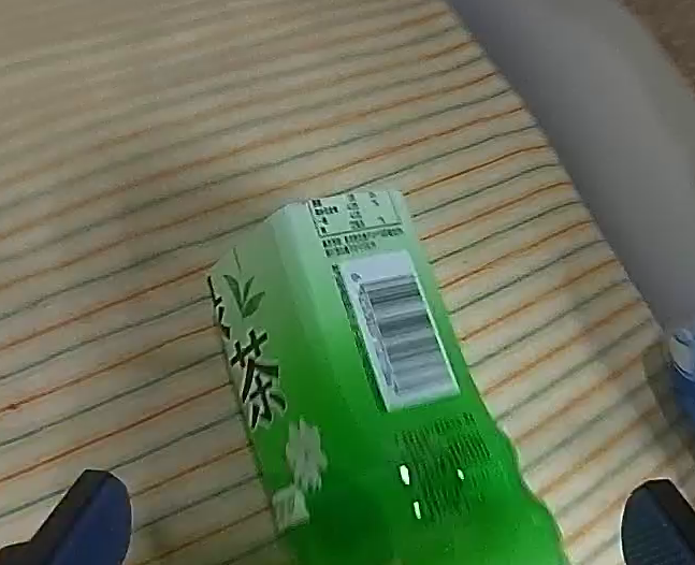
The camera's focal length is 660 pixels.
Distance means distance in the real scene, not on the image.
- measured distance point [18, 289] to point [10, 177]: 1.6 inches
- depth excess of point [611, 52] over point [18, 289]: 2.2 inches
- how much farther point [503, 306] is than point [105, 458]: 2.0 inches
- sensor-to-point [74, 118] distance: 8.5 inches
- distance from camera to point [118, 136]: 8.5 inches
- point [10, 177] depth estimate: 7.9 inches
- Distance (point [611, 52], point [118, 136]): 7.6 inches
